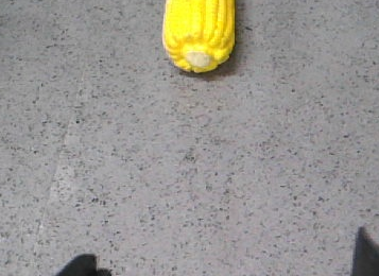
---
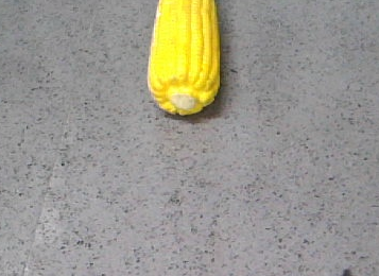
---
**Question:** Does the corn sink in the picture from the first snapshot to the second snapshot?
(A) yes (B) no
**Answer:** A

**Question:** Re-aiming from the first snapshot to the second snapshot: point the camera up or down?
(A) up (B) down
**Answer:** A

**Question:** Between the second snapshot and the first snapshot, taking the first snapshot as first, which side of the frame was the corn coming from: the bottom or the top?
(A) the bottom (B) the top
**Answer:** B

